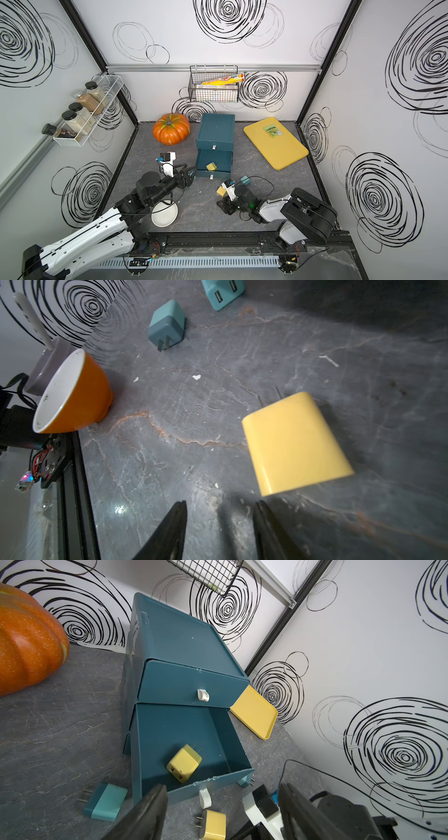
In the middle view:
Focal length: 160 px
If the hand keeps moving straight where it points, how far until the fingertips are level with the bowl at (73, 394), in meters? about 0.111 meters
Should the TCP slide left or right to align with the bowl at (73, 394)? left
